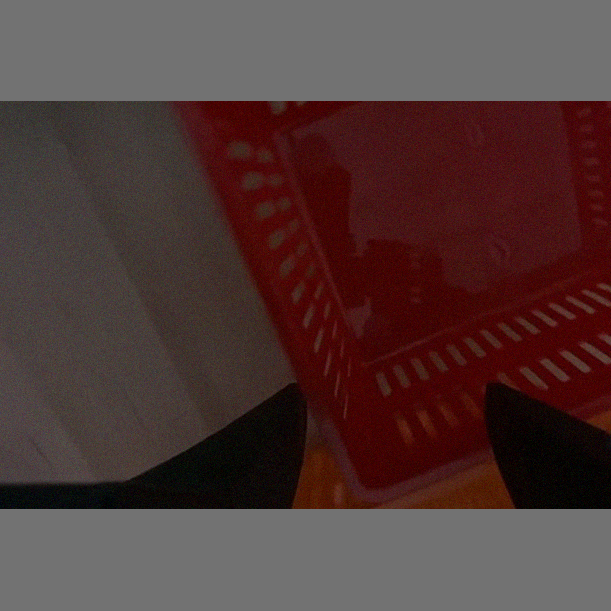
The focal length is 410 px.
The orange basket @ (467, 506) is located 9.6 centimeters from the end effector's fingertips.
